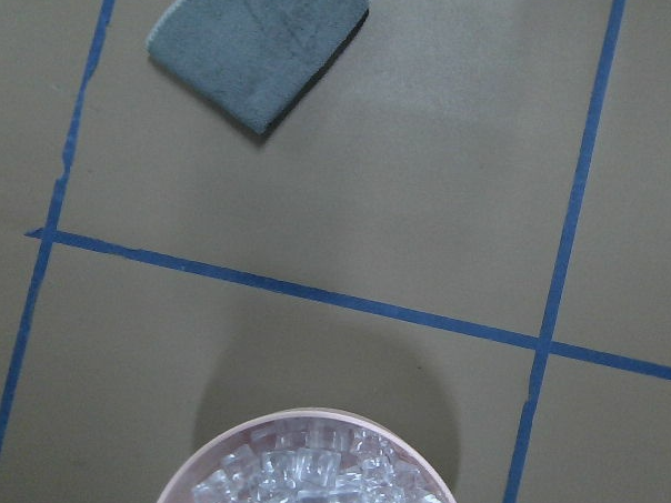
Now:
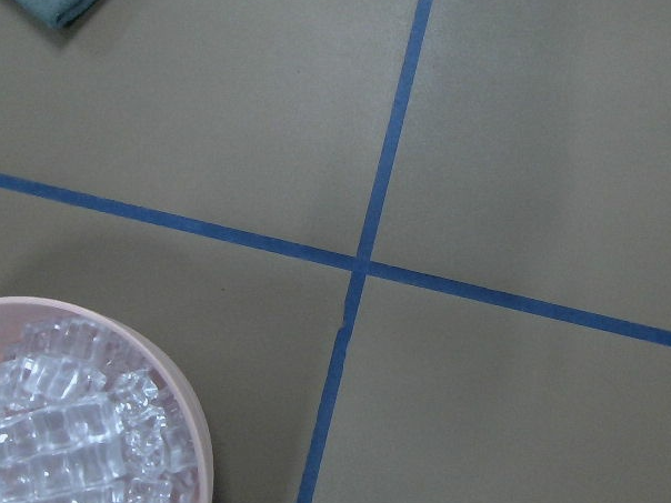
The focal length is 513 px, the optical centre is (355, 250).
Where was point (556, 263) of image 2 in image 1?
out of view
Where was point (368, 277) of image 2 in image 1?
[550, 355]
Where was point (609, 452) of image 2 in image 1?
out of view
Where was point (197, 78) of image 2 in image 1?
[388, 175]
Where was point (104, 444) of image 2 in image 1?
out of view
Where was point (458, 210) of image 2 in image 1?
[630, 294]
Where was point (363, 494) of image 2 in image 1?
out of view
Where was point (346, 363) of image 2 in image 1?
[532, 432]
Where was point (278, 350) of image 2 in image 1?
[471, 421]
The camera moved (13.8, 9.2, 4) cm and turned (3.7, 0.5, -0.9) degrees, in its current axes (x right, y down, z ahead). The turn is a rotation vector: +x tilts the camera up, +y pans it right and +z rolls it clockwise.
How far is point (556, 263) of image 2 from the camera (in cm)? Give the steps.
In image 1: out of view, so can't triangulate
Depth by eye ≈ 35.5 cm
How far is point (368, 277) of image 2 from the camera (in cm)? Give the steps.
In image 1: (550, 355)
Lens distortion: small
With the camera's turn undone = (550, 355) rotated by (-3.7, -0.5, 0.9) degrees = (546, 393)
Parallax in x = 546 - 368 = 178 px
Pixels from centre = 546 - 355 = 191 px
Depth = (focal length * move right - pixels from centre * move ahead) / parallax = (513 * 13.8 - 191 * 4) / 178 = (7079.4 - 764) / 178 = 6315.4 / 178 = 35.5 cm
